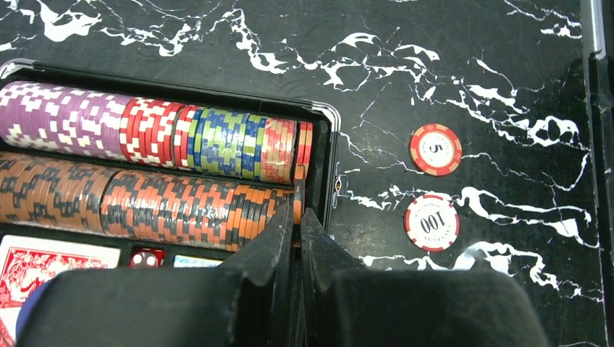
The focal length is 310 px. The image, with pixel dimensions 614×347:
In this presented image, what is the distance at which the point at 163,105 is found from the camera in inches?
7.01

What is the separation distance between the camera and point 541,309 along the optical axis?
0.720 ft

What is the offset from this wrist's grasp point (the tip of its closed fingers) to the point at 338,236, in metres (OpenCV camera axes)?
(0.028, 0.024, 0.067)

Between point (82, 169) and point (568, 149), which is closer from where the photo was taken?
point (82, 169)

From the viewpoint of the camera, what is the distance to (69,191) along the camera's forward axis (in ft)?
0.533

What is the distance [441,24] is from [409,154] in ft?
0.382

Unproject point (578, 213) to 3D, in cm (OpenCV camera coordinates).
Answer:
(21.1, 2.8, 23.5)

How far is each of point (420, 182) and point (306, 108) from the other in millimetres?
102

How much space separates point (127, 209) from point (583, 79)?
35.4 centimetres

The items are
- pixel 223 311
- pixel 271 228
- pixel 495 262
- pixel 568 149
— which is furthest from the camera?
pixel 568 149

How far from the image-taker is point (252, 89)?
0.758 feet

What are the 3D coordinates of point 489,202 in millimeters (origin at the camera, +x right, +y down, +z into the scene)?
(139, 19, 231)

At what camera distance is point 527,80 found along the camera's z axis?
0.830 ft

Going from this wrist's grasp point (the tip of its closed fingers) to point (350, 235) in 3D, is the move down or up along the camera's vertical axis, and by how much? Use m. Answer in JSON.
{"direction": "down", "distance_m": 0.023}

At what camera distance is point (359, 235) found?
0.716 ft

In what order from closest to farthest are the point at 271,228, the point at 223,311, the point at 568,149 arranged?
the point at 223,311, the point at 271,228, the point at 568,149

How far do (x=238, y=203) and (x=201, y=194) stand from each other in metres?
0.021

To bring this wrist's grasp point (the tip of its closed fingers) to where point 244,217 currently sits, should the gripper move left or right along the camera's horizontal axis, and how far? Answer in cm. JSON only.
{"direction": "left", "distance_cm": 2.8}

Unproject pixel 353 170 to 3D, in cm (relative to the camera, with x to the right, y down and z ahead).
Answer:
(3.8, -0.4, 22.6)

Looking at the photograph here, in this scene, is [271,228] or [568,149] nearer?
[271,228]

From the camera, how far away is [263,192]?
177mm

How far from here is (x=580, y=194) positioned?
0.782ft

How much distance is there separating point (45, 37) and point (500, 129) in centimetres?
34.8

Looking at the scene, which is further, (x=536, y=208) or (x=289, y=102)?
(x=536, y=208)

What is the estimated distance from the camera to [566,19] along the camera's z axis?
26.8cm

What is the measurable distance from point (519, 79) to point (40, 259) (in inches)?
14.08

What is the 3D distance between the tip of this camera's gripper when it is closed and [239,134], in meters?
0.058
